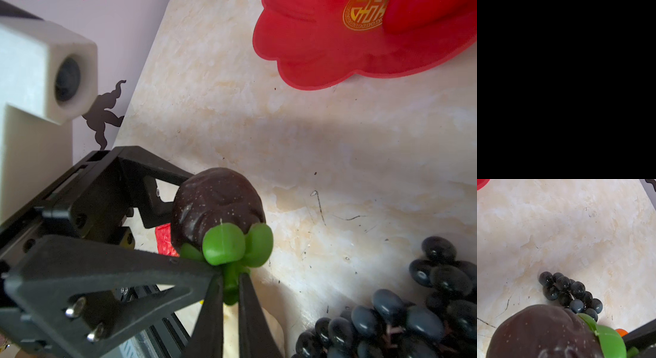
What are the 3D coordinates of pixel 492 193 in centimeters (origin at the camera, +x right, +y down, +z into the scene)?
(-10.0, -9.5, 25.4)

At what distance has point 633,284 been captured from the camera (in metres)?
0.389

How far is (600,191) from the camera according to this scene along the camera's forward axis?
1.371 ft

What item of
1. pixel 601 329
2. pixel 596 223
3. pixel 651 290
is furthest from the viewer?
pixel 651 290

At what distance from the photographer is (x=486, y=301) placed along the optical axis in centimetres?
20.8

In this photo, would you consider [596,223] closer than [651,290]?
Yes

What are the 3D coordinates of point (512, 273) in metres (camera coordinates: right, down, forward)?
(-0.068, 0.006, 0.237)

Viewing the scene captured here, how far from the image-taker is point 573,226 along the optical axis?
334 millimetres

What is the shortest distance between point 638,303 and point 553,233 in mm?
209

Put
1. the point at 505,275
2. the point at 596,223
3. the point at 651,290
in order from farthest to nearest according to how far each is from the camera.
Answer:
the point at 651,290
the point at 596,223
the point at 505,275

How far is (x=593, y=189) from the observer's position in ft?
1.337

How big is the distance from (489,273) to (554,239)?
0.115 m

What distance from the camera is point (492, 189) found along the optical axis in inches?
10.05

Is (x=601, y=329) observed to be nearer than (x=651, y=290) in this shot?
Yes

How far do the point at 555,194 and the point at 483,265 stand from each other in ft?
0.586

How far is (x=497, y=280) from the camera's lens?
0.728 feet

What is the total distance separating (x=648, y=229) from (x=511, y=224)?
1.211ft

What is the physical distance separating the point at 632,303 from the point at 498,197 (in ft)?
0.929

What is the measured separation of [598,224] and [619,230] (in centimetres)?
6.2

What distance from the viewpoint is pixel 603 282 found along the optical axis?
338 mm

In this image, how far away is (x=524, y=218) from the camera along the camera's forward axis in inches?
10.79

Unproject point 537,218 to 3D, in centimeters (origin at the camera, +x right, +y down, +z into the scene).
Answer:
(-4.5, -7.0, 28.8)
